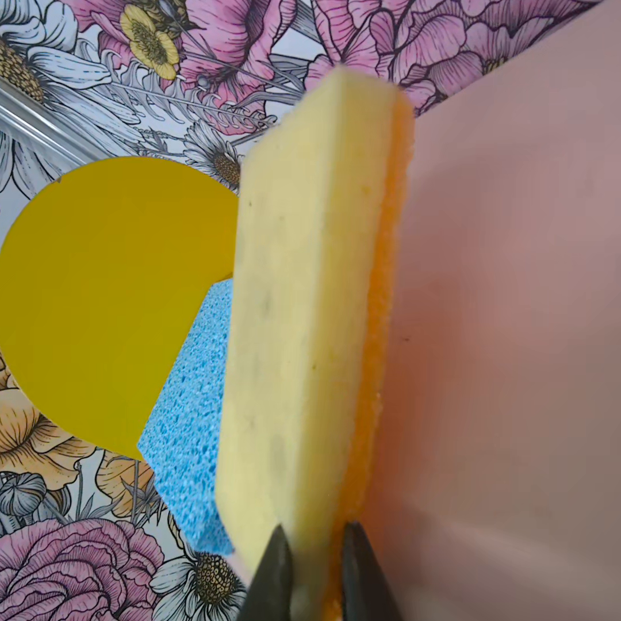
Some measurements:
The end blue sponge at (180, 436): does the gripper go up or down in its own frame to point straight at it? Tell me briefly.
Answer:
The gripper should go down.
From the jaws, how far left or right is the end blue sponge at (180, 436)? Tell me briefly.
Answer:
Best guess: 69 mm left.
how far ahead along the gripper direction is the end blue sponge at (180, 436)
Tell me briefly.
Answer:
Something like 94 mm.
